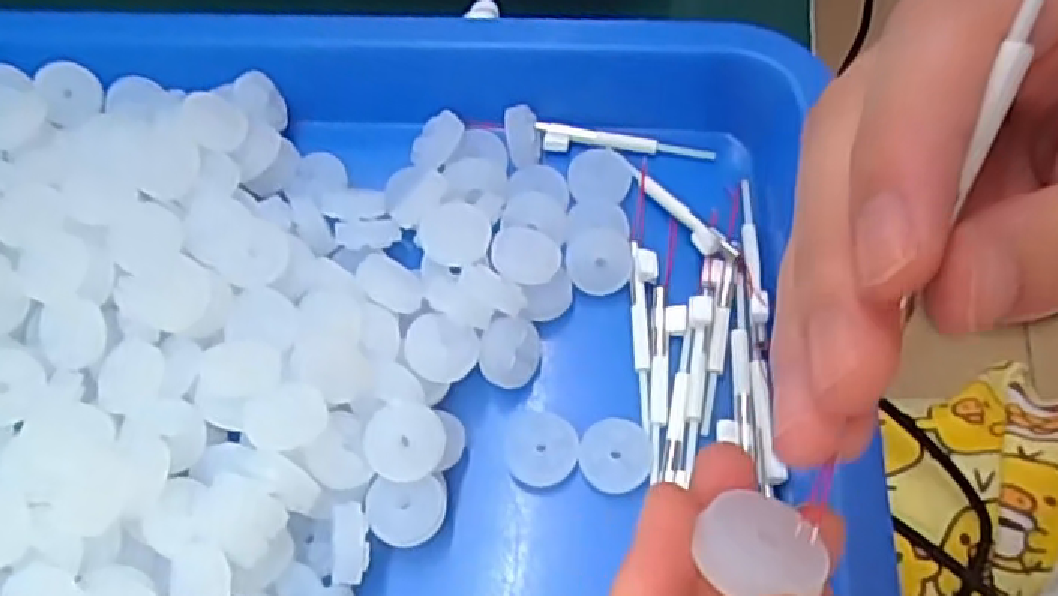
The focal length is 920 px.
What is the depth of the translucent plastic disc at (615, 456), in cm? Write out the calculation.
Opposite edges: (614, 417), (614, 495)
True span ≈ 2.2 cm
Span in the image = 495 - 417 = 78 px
Depth = focal length · true span / span in the image = 920 · 2.2 / 78 = 25.9 cm
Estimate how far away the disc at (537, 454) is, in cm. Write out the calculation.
Opposite edges: (541, 411), (541, 489)
True span ≈ 2.2 cm
Span in the image = 489 - 411 = 78 px
Depth = focal length · true span / span in the image = 920 · 2.2 / 78 = 25.9 cm
